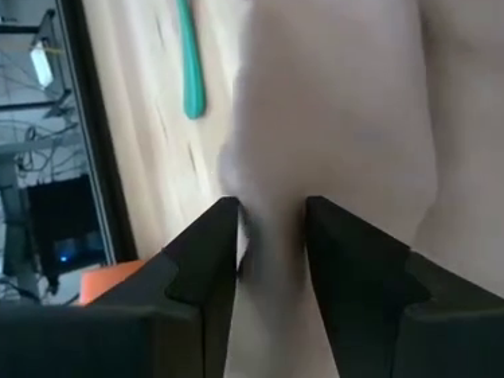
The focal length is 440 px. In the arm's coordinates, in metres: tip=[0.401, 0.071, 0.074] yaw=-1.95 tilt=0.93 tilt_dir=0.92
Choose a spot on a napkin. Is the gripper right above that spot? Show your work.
Napkin: at (272, 210)
Where the gripper would land: (275, 215)
Gap right in the picture ≈ -0.001 m
Gap up in the picture ≈ 0.001 m
Picture right, in the arm's axes = (cos(yaw), sin(yaw)) = (cos(-1.95), sin(-1.95)) = (-0.370, -0.929)
Picture up, in the arm's axes = (-sin(yaw), cos(yaw)) = (0.929, -0.370)
Move = gap right * picture right + gap up * picture up = -0.001 * (-0.370, -0.929) + 0.001 * (0.929, -0.370) = (0.001, 0.001) m
Goal = tip + move = (0.401, 0.071) + (0.001, 0.001) = (0.402, 0.072) m
Distance to move = sqrt(0.001^2 + 0.001^2) = 0.001 m
Lined up (within 0.02 m)? 0.001 < 0.02, so yes
